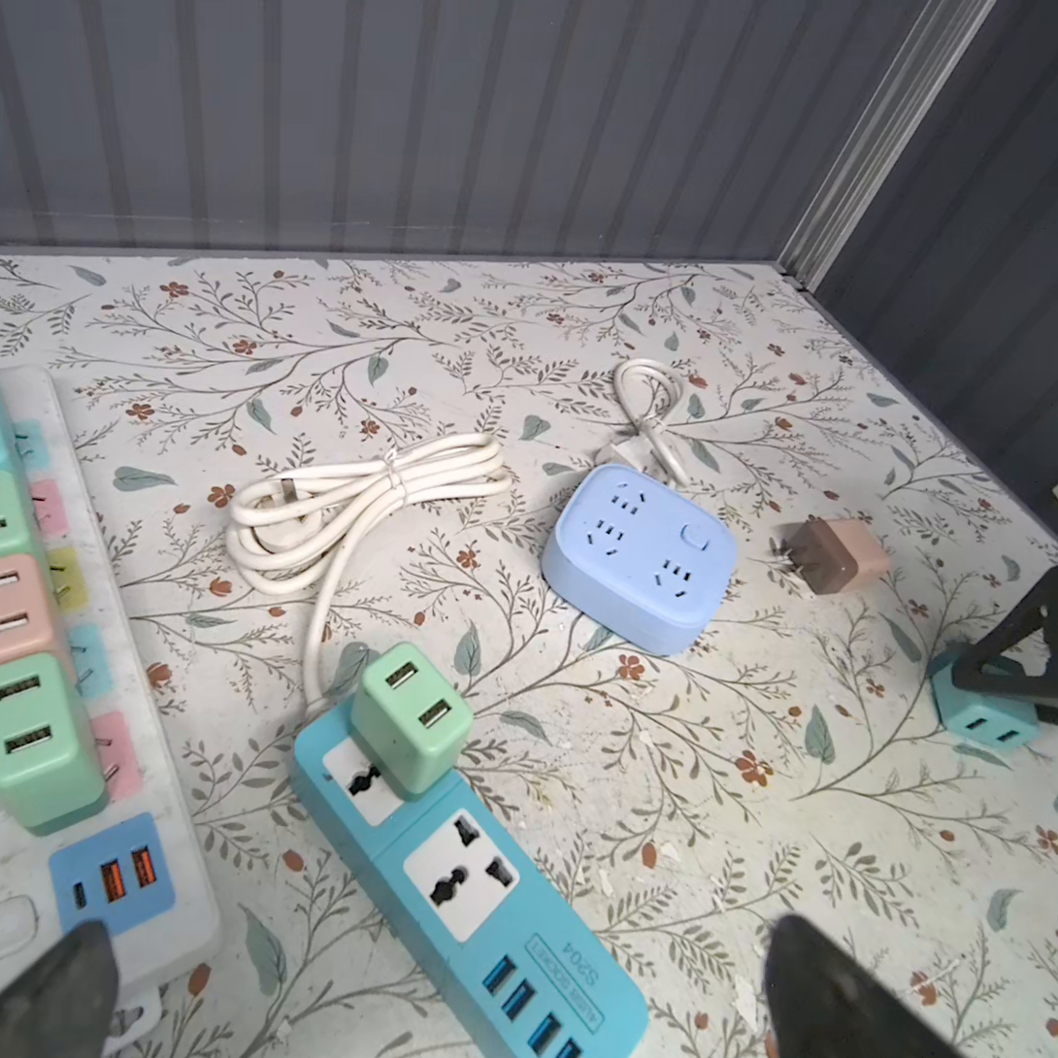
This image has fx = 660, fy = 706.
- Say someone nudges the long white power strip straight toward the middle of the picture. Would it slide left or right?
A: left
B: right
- B
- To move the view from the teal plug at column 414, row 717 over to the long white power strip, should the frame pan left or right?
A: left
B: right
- A
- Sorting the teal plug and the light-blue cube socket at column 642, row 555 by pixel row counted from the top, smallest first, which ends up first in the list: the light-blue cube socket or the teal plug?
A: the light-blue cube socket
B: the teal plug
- A
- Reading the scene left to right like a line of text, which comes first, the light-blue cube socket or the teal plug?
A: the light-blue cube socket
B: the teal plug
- B
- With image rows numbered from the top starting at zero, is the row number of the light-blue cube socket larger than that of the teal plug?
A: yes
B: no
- B
